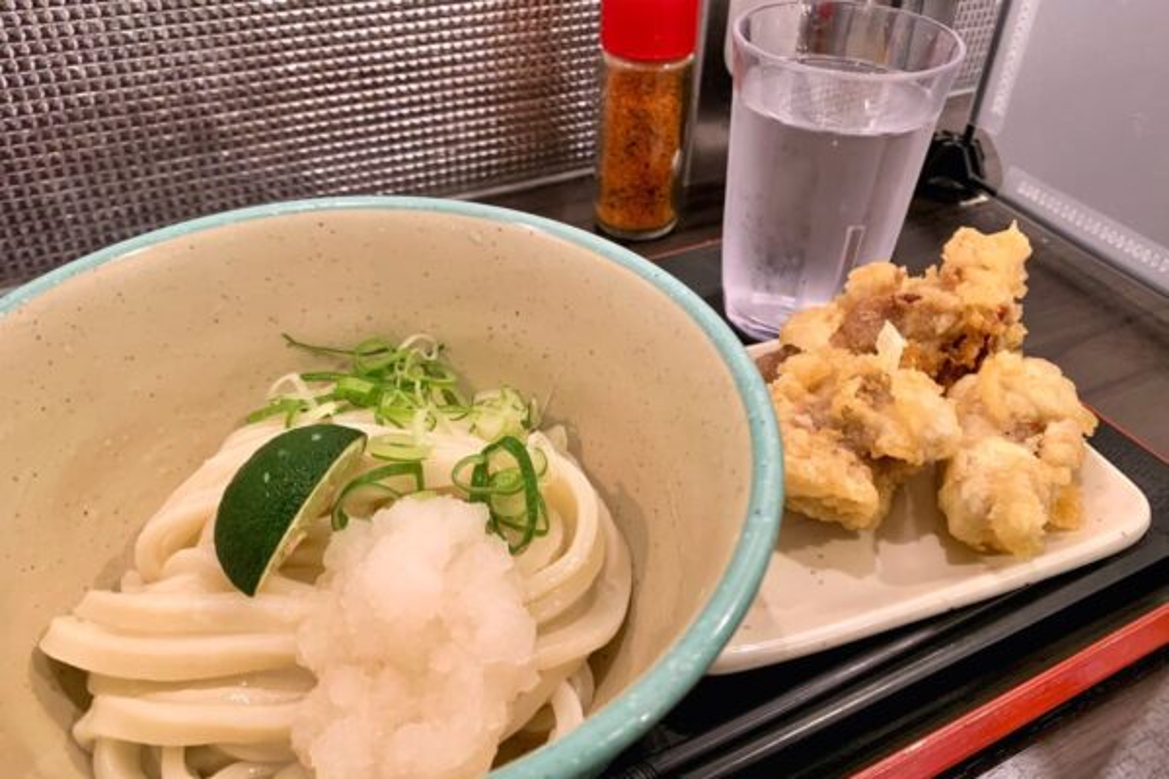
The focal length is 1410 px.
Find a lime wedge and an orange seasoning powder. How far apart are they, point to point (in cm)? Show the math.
Lime wedge: pixel (281, 499), depth ~ 31.1 cm
Orange seasoning powder: pixel (641, 147), depth ~ 50.7 cm
Gap in the image plane ~ 14.2 cm
Depth gap = 50.7 - 31.1 = 19.6 cm
Straight-line distance = sqrt(gap in the image plane**2 + depth gap**2) = sqrt(14.2**2 + 19.6**2) = 24.2 cm
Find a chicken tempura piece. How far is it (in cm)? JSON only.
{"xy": [930, 306], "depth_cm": 41.4}
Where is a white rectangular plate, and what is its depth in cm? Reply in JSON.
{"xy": [910, 567], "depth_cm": 37.9}
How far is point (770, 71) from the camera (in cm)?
45.0
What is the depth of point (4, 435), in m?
0.321
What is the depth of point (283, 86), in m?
0.492
